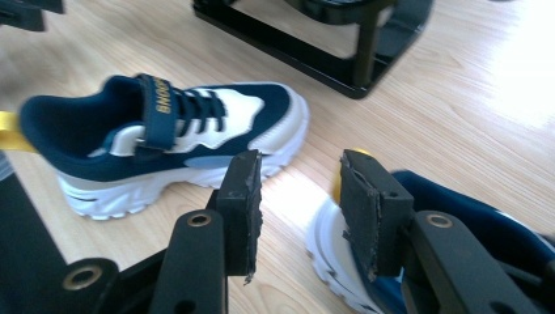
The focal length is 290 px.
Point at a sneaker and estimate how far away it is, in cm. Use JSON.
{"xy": [145, 135], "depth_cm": 18.1}
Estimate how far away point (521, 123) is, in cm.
24.5
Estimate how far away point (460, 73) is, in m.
0.278
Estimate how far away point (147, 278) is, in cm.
6.2
